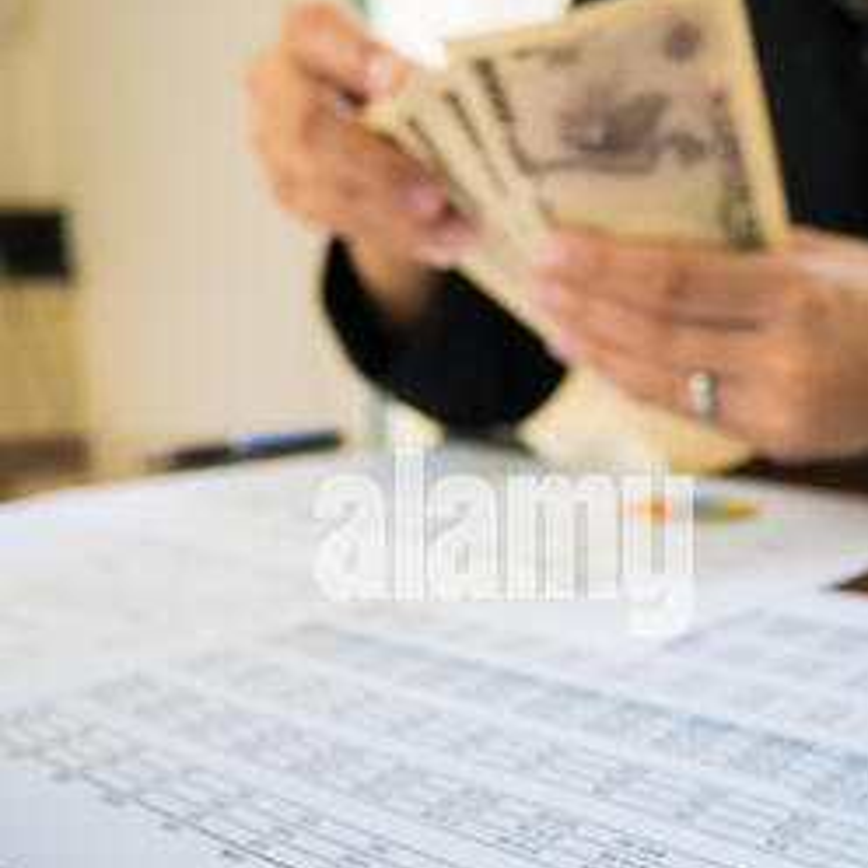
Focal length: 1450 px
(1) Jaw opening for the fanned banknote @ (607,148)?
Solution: 8.3 cm
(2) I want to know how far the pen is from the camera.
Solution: 52.8 cm
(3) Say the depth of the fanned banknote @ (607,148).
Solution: 37.8 cm
